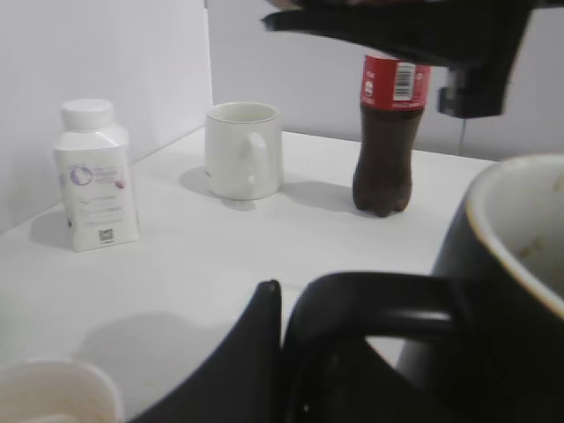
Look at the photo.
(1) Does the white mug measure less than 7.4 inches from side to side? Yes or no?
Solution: Yes.
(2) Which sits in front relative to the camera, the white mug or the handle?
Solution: The handle.
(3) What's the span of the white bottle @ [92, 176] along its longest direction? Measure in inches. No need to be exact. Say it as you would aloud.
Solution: Five inches.
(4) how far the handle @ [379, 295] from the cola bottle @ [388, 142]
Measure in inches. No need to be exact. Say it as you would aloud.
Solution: Fourteen inches.
